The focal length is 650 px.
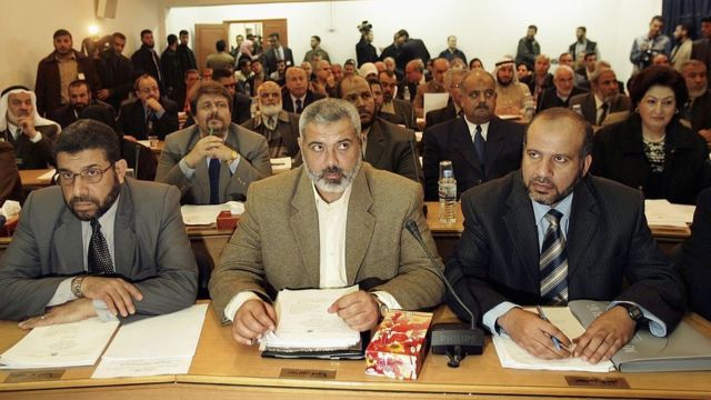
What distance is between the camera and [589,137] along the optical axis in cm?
219

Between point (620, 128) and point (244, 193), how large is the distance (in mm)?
2172

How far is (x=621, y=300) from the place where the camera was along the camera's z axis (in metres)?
1.95

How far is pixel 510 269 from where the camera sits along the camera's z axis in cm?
224

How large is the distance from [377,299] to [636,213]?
934 mm

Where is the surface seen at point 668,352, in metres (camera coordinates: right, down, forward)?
(0.83, 0.41, 1.73)

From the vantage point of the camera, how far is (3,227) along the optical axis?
124 inches

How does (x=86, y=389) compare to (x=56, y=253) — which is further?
(x=56, y=253)

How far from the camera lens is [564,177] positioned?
2166 millimetres

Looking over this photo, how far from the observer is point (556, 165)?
2.16 meters

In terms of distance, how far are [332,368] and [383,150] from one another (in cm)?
261

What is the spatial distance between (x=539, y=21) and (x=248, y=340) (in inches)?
549

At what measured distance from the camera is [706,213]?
2168 mm

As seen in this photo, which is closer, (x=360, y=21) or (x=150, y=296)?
(x=150, y=296)

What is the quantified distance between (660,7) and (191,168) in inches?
490

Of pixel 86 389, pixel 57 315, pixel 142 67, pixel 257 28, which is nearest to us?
pixel 86 389

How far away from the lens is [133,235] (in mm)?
2359

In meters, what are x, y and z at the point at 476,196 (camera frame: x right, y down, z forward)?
(0.43, -0.01, 2.31)

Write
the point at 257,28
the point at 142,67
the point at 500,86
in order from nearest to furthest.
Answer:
the point at 500,86
the point at 142,67
the point at 257,28

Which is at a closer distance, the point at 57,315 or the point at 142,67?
the point at 57,315

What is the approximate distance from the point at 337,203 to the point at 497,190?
0.58 meters

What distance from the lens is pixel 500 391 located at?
1.61m

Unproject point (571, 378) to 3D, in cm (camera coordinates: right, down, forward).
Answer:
(54, 45, 165)
